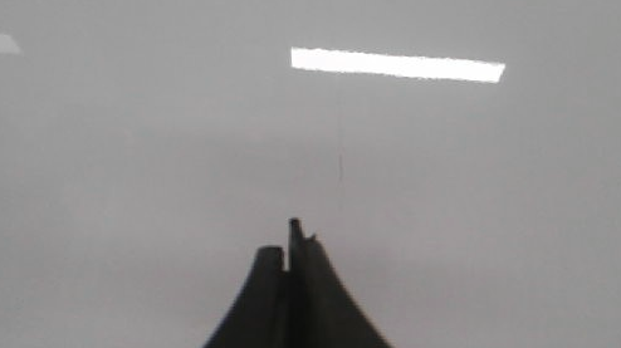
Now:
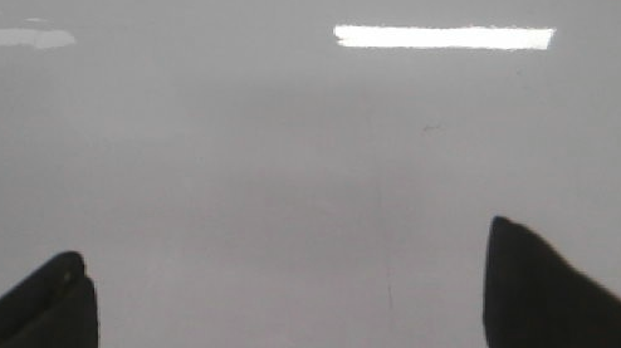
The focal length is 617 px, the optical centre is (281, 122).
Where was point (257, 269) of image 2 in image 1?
[192, 135]
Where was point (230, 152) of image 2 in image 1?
[169, 2]
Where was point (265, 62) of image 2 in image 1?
out of view
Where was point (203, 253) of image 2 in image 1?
[132, 116]
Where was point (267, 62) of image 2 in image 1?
out of view
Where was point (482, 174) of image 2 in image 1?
[446, 28]
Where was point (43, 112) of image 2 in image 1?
out of view
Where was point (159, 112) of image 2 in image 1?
out of view
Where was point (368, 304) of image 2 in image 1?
[316, 174]
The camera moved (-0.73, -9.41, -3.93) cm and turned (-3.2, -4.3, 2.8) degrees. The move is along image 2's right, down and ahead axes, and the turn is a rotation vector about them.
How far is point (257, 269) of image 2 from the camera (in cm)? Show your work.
In image 1: (192, 135)
Lens distortion: small
Without the rotation = (192, 135) rotated by (3.2, 4.3, -2.8) degrees = (239, 104)
Shift in y = 104 - 269 = -165 px
Pixels from centre = 104 - 122 = -18 px
Depth = (focal length * move down - pixels from centre * move ahead) / shift = (617 * (-9.41) - (-18) * (-3.93)) / (-165) = (-5805.97 - 70.74) / (-165) = -5876.71 / (-165) = 35.6 cm
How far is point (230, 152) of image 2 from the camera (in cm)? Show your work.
In image 1: (169, 2)
Lens distortion: small
Without the rotation = (169, 2) rotated by (3.2, 4.3, -2.8) degrees = (209, -28)
Shift in y = -28 - 152 = -180 px
Pixels from centre = -28 - 122 = -150 px
Depth = (focal length * move down - pixels from centre * move ahead) / shift = (617 * (-9.41) - (-150) * (-3.93)) / (-180) = (-5805.97 - 589.5) / (-180) = -6395.47 / (-180) = 35.5 cm
